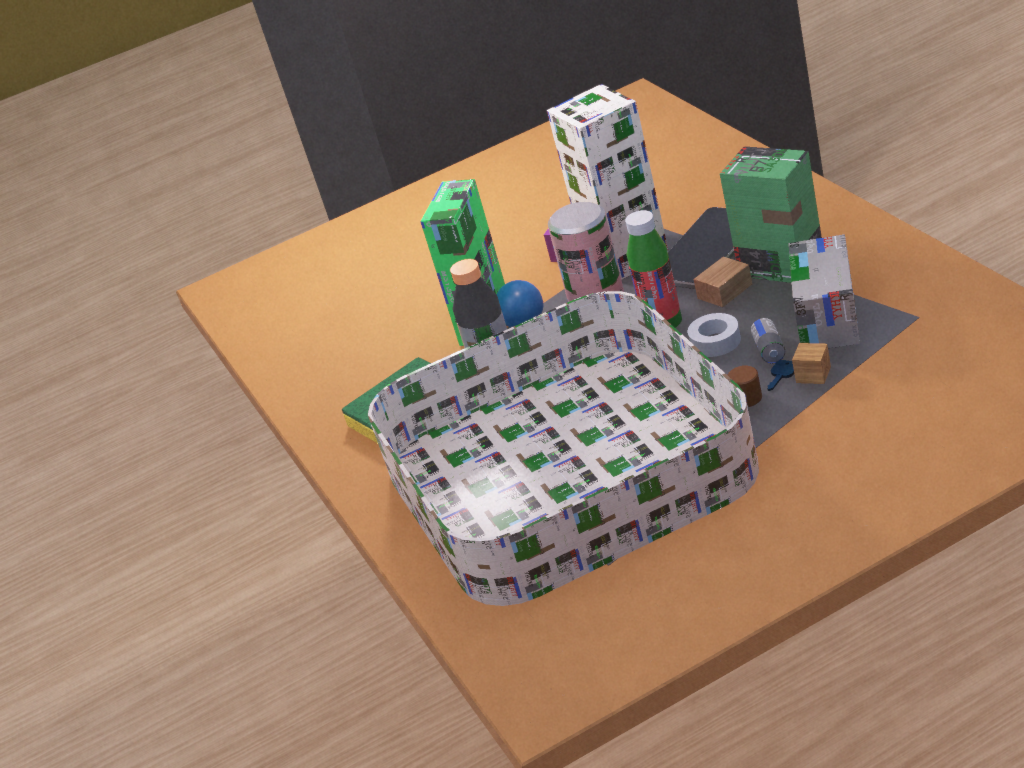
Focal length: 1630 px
Range to the box at pixel (769,208)?
a) 179 cm
b) 282 cm
Answer: a
depth from camera for the battery at pixel (768,340)
a) 307 cm
b) 550 cm
c) 172 cm
Answer: c
Of the two, point (280,629) and the bottle at pixel (651,267), which one is farther back?
a) point (280,629)
b) the bottle at pixel (651,267)
Answer: a
So how far is the box at pixel (769,208) from the bottle at pixel (651,267)?
a) 7 cm
b) 15 cm
c) 31 cm
Answer: b
Is the camera closer to point (607,619) than to the can at pixel (584,250)?
a) Yes
b) No
Answer: a
Give the depth of point (682,338) relative to the camera.
a) 86 cm
b) 319 cm
c) 166 cm
Answer: c
